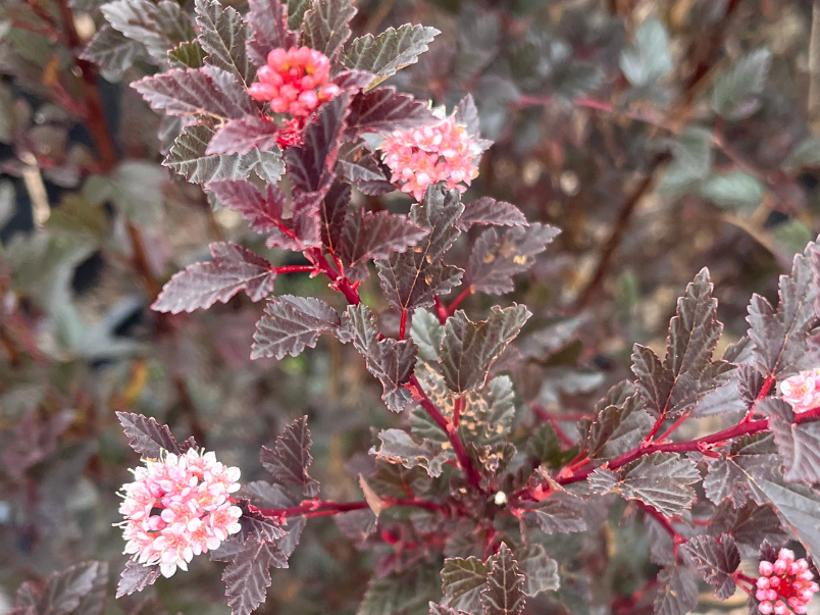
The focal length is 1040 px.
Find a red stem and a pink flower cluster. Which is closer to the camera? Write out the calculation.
Red stem: at (449, 433), depth ≈ 25.2 cm
Pink flower cluster: at (178, 509), depth ≈ 22.2 cm
Comparison: 22.2 < 25.2
Closer to the camera: pink flower cluster
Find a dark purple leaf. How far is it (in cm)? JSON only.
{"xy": [683, 355], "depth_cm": 23.5}
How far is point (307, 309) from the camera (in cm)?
23.2
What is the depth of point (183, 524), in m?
0.221
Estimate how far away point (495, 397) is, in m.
0.262
